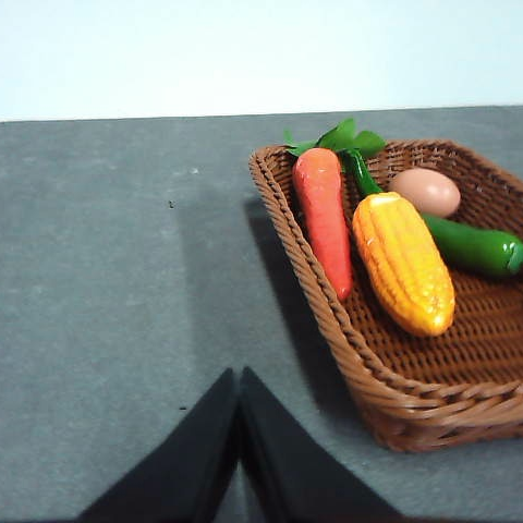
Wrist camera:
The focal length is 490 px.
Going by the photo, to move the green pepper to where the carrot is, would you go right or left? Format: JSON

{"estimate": "left"}

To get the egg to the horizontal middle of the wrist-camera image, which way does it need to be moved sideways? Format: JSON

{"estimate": "left"}

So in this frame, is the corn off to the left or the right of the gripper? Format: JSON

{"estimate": "right"}

